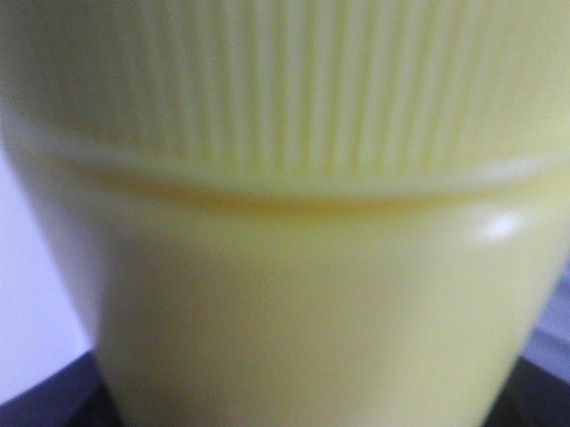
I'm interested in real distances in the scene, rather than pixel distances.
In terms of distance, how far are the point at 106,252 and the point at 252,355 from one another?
2.7 cm

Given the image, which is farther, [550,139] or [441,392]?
[550,139]

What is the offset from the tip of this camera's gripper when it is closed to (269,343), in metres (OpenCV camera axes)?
(-0.005, -0.015, -0.064)

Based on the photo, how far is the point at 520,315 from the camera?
0.253ft

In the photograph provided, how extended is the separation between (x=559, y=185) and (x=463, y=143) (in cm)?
2.7

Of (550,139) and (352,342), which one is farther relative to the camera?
(550,139)

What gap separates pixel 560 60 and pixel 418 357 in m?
0.061

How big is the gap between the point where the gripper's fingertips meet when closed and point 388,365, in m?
0.048

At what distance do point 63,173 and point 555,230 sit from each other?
0.331 ft

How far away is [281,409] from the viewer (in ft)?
0.200

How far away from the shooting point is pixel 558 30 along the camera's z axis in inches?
3.10

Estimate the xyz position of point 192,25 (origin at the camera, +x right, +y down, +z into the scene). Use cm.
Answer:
(-1.3, -2.7, 6.6)

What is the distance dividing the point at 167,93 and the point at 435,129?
4.8 cm

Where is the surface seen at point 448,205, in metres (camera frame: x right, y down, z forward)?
(0.030, 0.001, 0.081)

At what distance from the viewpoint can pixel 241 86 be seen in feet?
0.226

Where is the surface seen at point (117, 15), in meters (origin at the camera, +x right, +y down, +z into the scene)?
(-0.025, -0.029, 0.067)

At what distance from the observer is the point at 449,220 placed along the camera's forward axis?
77mm

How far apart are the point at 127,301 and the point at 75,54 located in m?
0.043

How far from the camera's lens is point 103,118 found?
0.079m

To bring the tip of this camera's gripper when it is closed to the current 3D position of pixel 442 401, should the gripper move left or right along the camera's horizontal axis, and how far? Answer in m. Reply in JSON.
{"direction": "right", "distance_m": 0.020}

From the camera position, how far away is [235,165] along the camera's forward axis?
0.074 metres

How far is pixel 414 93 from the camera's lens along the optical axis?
0.252ft

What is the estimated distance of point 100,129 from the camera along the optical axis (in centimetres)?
8.1

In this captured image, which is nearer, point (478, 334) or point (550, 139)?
point (478, 334)
